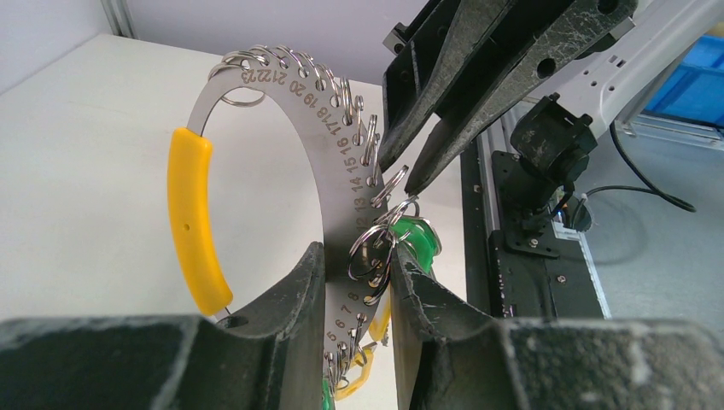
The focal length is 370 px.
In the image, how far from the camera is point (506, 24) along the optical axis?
0.534ft

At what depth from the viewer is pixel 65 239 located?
0.400 m

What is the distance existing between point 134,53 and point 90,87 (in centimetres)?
12.7

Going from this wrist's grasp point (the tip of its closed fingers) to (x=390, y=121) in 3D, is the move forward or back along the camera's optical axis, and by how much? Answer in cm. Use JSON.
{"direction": "forward", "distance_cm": 3.1}

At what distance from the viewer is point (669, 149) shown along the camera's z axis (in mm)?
684

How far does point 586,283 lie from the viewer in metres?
0.444

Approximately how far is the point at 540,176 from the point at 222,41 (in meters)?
0.661

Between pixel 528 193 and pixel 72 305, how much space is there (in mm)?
530

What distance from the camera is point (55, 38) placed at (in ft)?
2.023

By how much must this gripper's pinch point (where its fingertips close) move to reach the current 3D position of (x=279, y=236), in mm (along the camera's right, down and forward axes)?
(-100, 16, 291)

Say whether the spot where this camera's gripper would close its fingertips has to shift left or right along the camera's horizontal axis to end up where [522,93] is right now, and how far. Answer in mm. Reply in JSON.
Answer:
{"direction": "right", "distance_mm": 72}

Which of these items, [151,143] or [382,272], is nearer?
[382,272]

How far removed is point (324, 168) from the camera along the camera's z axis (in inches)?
5.41

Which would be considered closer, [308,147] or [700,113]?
[308,147]

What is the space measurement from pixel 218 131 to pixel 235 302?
0.962 feet

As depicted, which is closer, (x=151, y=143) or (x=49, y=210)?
(x=49, y=210)

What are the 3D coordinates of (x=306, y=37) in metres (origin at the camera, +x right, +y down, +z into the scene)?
(-0.116, -0.335, 0.720)

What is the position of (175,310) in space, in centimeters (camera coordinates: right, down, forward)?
(-18.8, 10.2, 36.3)

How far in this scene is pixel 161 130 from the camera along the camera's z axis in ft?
1.780

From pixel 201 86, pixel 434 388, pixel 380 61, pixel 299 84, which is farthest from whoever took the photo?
pixel 380 61

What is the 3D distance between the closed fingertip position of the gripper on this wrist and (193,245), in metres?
0.078

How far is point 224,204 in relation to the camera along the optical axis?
0.462m

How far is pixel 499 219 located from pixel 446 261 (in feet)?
0.367

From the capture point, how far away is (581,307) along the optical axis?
0.420 metres

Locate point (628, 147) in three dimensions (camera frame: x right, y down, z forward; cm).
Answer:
(48.4, -11.1, 66.9)

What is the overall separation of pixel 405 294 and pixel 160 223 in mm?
422

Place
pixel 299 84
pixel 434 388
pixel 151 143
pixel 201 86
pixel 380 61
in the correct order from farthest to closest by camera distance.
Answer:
pixel 380 61, pixel 201 86, pixel 151 143, pixel 299 84, pixel 434 388
